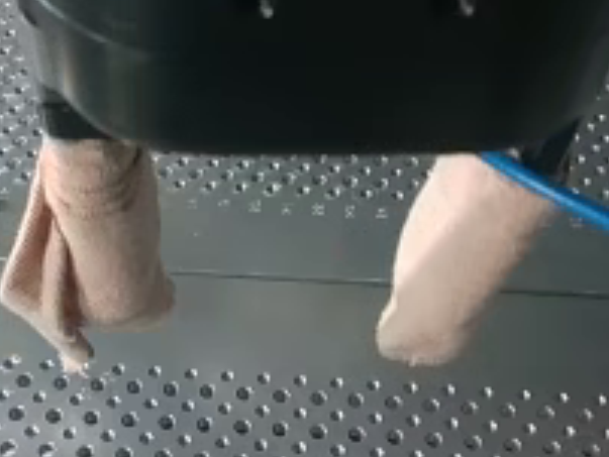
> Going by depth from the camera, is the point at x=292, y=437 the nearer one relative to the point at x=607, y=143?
Yep
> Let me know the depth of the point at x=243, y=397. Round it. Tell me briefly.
Approximately 0.49 meters.
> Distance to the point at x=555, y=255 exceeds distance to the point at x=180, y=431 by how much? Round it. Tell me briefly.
0.09 meters more distance.
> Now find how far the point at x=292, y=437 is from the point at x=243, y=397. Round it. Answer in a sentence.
I get 0.03 meters.
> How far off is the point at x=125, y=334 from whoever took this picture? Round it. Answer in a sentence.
The depth is 0.51 meters.
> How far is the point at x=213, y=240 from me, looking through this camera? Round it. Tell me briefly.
About 0.56 meters from the camera.
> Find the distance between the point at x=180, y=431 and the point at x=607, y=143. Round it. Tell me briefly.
Approximately 0.35 meters.
